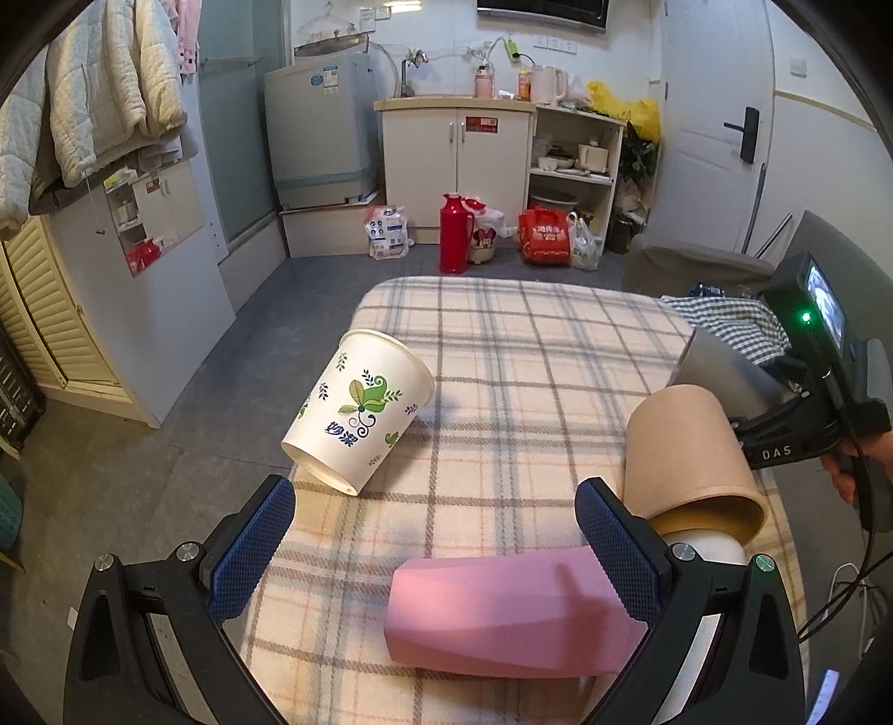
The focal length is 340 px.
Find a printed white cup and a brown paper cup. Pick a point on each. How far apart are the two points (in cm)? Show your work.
Printed white cup: pixel (370, 391), depth ≈ 18.4 cm
Brown paper cup: pixel (686, 477), depth ≈ 12.1 cm
Difference in the image plane ≈ 15.5 cm
Depth difference = 18.4 − 12.1 = 6.3 cm
Distance = √(difference in the image plane² + depth difference²) = √(15.5² + 6.3²) = 16.7 cm
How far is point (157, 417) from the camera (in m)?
0.85
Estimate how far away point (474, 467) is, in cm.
21.6
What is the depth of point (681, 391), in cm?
16.7
